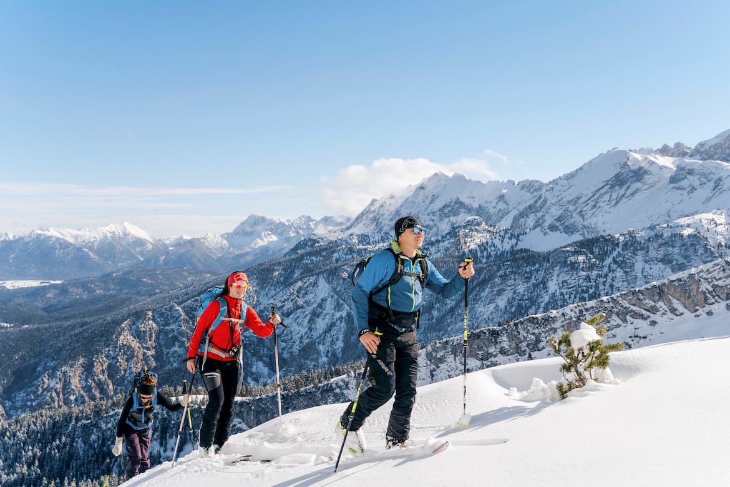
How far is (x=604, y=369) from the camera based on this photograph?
10.5m

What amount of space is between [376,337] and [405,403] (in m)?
1.48

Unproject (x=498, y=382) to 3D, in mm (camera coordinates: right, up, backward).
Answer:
(5215, -5435, -15703)

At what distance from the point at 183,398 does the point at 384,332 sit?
288 inches

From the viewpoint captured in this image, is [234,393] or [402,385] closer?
[402,385]

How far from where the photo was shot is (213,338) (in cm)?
945

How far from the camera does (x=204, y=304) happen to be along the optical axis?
9.65 metres

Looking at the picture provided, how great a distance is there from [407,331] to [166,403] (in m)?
9.46

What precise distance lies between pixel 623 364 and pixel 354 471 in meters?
9.20

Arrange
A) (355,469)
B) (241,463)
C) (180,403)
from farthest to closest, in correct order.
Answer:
(180,403) → (241,463) → (355,469)

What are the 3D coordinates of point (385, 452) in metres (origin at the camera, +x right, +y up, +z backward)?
(0.36, -3.74, -7.18)

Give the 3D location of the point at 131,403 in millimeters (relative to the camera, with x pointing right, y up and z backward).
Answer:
(-7346, -5031, -12609)

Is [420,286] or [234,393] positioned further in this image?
[234,393]

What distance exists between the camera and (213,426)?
930cm

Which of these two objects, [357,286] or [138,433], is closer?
[357,286]

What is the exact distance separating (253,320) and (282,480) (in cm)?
411

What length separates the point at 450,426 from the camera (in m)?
9.07

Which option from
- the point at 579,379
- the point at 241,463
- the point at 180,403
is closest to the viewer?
the point at 241,463

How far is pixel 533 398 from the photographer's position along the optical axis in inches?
438

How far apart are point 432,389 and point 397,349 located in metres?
5.96

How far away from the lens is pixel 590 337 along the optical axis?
422 inches

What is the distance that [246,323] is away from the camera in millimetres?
10297

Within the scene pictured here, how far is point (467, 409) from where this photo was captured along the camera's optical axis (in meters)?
10.3
